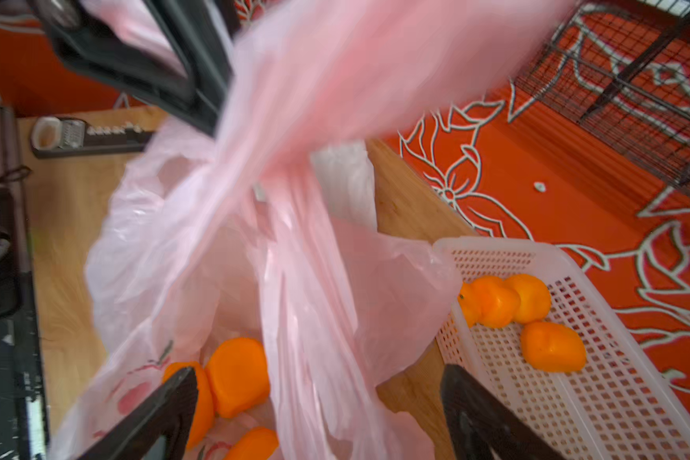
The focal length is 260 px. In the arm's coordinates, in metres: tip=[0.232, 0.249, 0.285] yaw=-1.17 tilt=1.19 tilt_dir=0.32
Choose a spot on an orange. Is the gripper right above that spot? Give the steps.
Orange: pixel (552, 345)
Going straight down, the gripper lands at: (270, 444)
Gap right in the image ≈ 0.377 m
Gap up in the image ≈ 0.112 m
Image right, in the arm's axes = (cos(yaw), sin(yaw)) = (cos(-1.17), sin(-1.17)) = (0.390, -0.921)
Image up, in the arm's axes = (-sin(yaw), cos(yaw)) = (0.921, 0.390)
Move = gap right * image right + gap up * image up = 0.377 * (0.390, -0.921) + 0.112 * (0.921, 0.390) = (0.250, -0.304) m
Goal = tip + move = (0.232, 0.249) + (0.250, -0.304) = (0.482, -0.055) m
Distance to move = sqrt(0.250^2 + (-0.304)^2) = 0.394 m
Lined up (within 0.02 m)? 0.394 >= 0.02, so no
